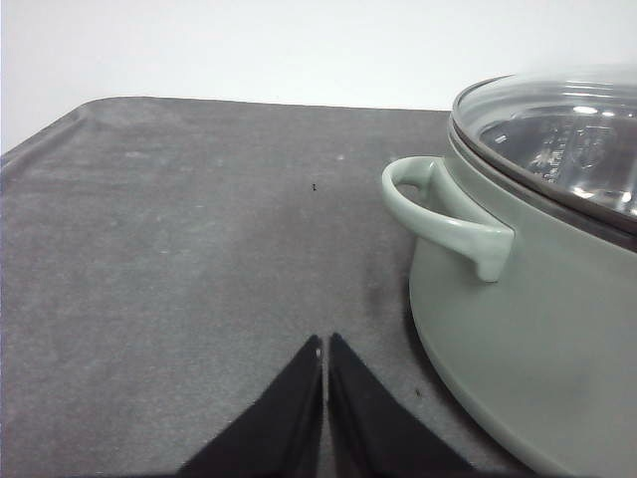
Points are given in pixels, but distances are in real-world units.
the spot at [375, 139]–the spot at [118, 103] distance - 40.4 cm
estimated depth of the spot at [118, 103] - 69.9 cm
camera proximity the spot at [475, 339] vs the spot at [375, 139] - The spot at [475, 339]
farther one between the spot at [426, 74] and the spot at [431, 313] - The spot at [426, 74]
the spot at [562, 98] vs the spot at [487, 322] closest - The spot at [487, 322]
